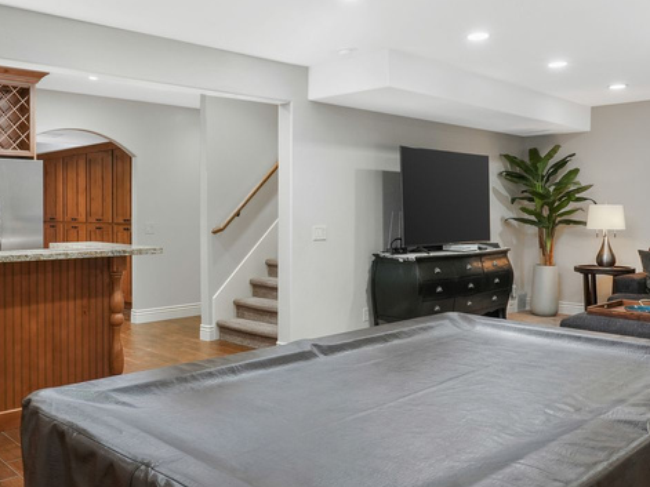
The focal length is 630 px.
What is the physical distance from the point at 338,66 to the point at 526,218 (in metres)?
4.03

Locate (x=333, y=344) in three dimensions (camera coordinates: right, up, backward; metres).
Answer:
(0.01, -0.34, -2.18)

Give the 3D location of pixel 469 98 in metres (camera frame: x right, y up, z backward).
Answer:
(1.20, 1.26, -5.72)

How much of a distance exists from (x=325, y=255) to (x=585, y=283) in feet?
11.0

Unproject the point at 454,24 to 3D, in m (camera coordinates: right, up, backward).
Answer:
(0.80, 1.41, -4.21)

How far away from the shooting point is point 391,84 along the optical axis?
15.8ft

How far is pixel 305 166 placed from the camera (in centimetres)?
530

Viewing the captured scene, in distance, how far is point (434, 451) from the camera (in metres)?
1.34

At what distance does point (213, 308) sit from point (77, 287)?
7.89 feet

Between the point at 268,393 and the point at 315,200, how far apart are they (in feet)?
12.3

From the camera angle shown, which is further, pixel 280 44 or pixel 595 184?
pixel 595 184

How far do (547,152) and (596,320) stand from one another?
370 centimetres

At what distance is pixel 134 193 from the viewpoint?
6.69 m

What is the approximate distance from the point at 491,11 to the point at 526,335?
2227 millimetres

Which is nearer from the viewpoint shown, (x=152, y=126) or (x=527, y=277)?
(x=152, y=126)

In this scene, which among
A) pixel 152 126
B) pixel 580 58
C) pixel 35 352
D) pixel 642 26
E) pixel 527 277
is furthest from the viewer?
pixel 527 277

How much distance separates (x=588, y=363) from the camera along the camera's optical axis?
2.21 metres

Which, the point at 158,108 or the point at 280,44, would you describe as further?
the point at 158,108

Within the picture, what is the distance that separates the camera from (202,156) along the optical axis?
604cm

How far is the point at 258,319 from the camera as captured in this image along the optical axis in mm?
5915

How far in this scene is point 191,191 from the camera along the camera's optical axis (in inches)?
284

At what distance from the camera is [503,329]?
8.87 ft

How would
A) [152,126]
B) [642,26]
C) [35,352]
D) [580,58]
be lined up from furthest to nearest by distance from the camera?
[152,126] → [580,58] → [642,26] → [35,352]
